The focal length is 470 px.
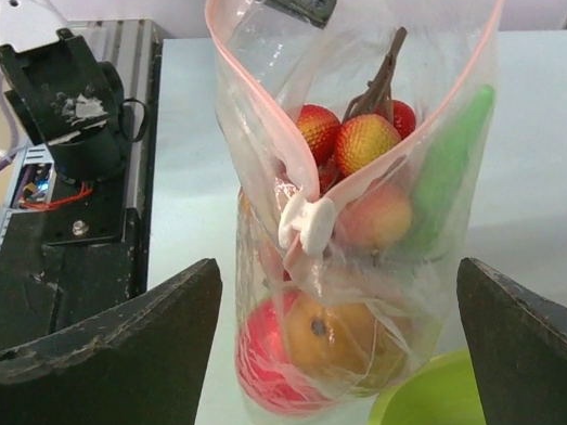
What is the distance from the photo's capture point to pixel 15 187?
517 millimetres

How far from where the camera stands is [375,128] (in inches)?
8.95

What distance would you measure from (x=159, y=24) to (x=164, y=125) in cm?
24.3

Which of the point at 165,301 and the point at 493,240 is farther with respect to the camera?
the point at 493,240

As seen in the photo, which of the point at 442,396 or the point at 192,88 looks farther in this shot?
the point at 192,88

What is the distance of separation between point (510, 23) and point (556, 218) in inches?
18.12

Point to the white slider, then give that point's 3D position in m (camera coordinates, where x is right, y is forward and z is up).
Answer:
(307, 223), at (0.006, 0.118, -0.003)

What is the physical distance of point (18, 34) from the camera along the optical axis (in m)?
0.40

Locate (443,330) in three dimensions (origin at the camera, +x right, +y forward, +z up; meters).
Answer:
(0.144, 0.404, -0.106)

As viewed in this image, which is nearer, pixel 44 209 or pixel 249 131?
pixel 249 131

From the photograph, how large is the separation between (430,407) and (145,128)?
0.42 metres

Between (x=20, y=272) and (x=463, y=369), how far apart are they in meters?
0.39

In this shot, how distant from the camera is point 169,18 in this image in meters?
0.73

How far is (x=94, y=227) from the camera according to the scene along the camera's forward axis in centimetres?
47.2

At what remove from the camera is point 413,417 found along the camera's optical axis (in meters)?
0.33

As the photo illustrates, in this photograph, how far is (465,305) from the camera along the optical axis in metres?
0.13

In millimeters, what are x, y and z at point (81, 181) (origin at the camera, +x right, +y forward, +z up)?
(-202, 499, 31)

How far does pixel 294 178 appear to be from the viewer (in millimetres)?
130

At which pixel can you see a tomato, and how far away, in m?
(258, 364), 0.258 m
